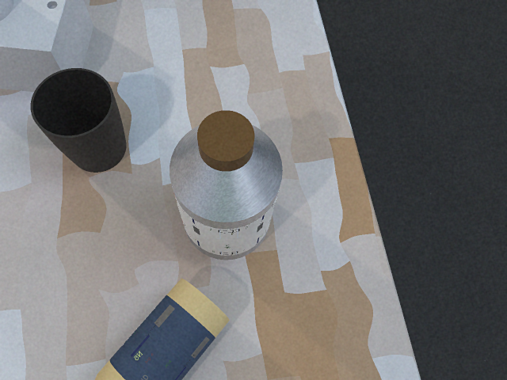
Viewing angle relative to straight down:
22°
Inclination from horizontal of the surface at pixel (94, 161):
85°
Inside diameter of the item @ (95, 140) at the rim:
2 inches
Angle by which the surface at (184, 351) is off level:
39°
